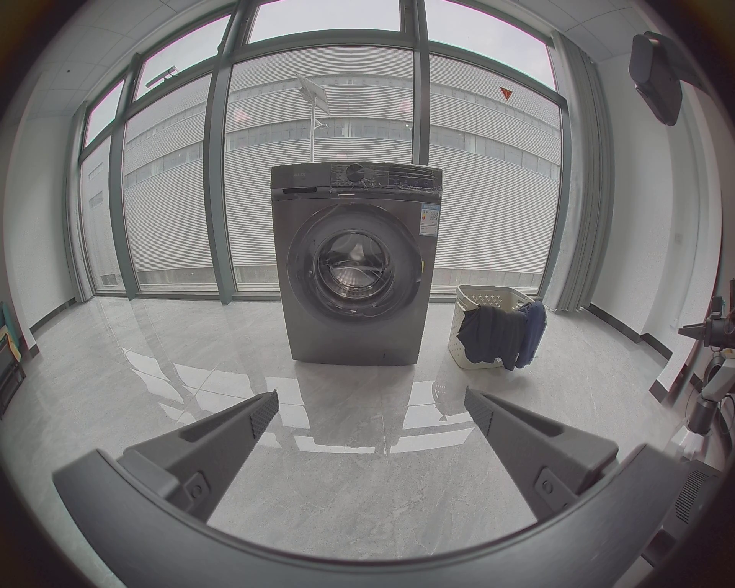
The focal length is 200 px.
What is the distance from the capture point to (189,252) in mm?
1375

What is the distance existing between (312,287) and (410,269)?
1.210 feet

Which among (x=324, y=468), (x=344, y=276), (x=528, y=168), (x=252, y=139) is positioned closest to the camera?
(x=324, y=468)

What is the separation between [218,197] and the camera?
1.18 m

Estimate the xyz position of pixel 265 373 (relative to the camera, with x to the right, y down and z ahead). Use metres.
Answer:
(-0.463, 0.365, 0.816)

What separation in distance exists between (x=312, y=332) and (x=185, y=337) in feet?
3.12

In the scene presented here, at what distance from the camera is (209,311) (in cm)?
130.1

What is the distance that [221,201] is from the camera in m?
1.22

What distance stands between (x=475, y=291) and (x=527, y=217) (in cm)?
115.2

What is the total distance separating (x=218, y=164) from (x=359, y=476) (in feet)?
6.38

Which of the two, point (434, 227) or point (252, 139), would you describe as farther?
point (252, 139)

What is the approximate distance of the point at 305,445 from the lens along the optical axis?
0.54 meters

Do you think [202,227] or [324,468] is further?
[202,227]

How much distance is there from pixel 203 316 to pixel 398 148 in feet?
6.10

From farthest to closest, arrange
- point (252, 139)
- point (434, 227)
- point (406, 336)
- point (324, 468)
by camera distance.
point (252, 139)
point (406, 336)
point (434, 227)
point (324, 468)

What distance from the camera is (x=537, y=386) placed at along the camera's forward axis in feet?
2.35

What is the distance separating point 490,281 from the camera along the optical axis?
1.61m

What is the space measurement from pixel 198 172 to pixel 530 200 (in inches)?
108.84

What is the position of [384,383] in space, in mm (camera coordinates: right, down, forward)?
(78, 384, 811)

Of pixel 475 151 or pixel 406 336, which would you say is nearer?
pixel 406 336

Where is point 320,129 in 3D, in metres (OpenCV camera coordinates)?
(-0.313, -1.118, 1.097)

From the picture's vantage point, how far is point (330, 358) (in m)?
0.88

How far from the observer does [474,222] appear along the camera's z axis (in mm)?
1401
